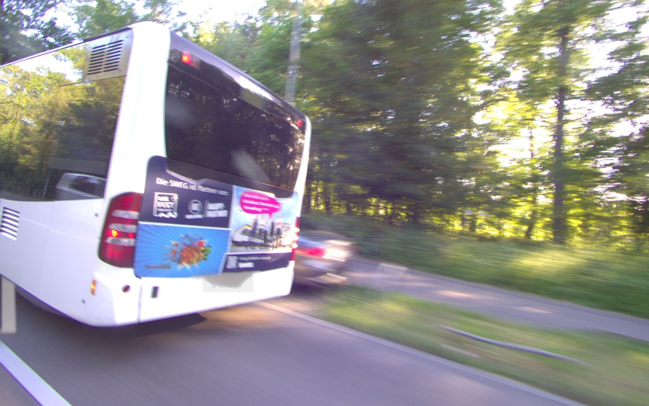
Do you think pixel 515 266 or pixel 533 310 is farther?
pixel 515 266

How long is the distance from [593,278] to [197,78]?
888 centimetres

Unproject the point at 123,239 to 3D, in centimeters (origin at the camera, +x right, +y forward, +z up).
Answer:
(-149, 245, -19)

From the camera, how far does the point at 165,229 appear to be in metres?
2.31

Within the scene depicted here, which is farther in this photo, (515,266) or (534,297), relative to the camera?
(515,266)

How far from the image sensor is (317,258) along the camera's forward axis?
13.7 ft

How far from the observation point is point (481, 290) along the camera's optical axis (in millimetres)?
7708

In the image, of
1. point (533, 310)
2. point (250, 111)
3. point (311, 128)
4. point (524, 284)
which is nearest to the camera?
point (250, 111)

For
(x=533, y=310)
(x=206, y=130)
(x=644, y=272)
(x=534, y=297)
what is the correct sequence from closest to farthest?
(x=206, y=130), (x=533, y=310), (x=534, y=297), (x=644, y=272)

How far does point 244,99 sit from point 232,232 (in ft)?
3.51

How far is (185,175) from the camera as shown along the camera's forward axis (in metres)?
2.40

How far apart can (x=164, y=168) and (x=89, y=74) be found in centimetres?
150

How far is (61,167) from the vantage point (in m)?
3.47

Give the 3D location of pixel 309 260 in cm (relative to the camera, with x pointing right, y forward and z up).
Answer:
(-19, 400, -56)

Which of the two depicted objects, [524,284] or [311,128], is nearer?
[311,128]

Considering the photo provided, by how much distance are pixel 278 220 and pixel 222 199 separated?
0.78m

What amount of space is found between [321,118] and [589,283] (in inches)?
297

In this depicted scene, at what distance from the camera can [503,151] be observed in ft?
30.9

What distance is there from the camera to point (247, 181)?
291 cm

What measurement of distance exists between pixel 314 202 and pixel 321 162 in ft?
1.53

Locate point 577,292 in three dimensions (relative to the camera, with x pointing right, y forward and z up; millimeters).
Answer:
(5756, 7618, -1767)

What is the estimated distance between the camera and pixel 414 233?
392 inches

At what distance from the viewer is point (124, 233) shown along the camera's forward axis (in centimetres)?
244
